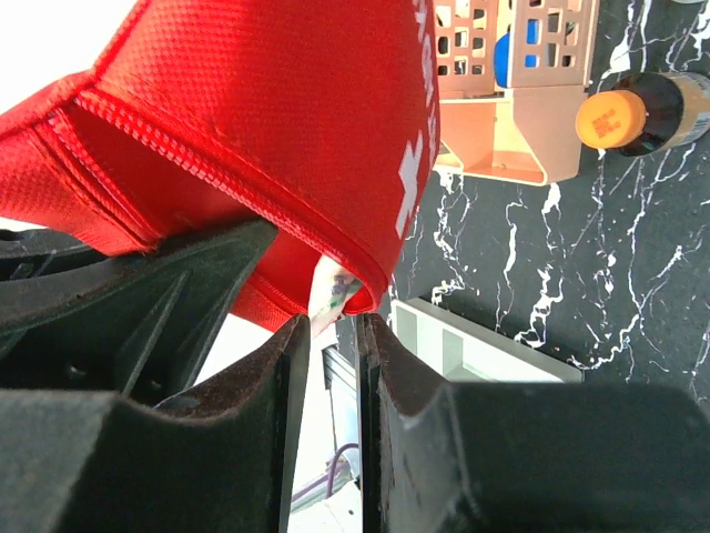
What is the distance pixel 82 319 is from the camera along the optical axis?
0.437ft

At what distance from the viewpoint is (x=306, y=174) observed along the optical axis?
107 mm

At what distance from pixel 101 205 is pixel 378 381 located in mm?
78

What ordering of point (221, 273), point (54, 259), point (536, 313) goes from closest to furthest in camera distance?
point (54, 259)
point (221, 273)
point (536, 313)

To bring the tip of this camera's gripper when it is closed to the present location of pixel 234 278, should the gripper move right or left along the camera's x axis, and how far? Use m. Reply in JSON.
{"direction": "left", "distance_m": 0.038}

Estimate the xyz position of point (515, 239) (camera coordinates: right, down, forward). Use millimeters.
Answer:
(149, -29, 407)

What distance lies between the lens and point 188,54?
0.084 metres

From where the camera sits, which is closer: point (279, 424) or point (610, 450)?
point (610, 450)

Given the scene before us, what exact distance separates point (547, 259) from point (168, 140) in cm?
36.4

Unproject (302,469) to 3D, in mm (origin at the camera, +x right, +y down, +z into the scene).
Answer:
(-110, 408, 894)

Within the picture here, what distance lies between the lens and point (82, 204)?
10.2cm

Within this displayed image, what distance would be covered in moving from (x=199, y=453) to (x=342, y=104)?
90mm

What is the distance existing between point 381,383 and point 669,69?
31.1 centimetres

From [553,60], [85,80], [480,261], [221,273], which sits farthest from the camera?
[480,261]

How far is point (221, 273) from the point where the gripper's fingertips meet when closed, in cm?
4.5

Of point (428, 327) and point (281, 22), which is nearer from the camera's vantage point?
point (281, 22)

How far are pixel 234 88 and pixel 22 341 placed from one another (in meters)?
0.097

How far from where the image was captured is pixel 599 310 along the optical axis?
356 millimetres

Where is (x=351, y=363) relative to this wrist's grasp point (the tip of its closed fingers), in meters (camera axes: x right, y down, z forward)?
(0.000, 0.145, 0.612)

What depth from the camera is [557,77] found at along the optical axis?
0.297 m

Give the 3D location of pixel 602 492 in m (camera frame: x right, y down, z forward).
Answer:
(0.017, 0.015, 0.029)

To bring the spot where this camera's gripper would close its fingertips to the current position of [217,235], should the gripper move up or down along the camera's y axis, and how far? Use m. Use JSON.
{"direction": "up", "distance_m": 0.029}

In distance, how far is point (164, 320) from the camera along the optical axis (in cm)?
14.8

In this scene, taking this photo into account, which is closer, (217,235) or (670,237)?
(217,235)

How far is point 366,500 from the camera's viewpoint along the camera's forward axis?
0.300ft

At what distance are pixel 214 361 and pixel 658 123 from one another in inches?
25.54

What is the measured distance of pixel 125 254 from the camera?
134 mm
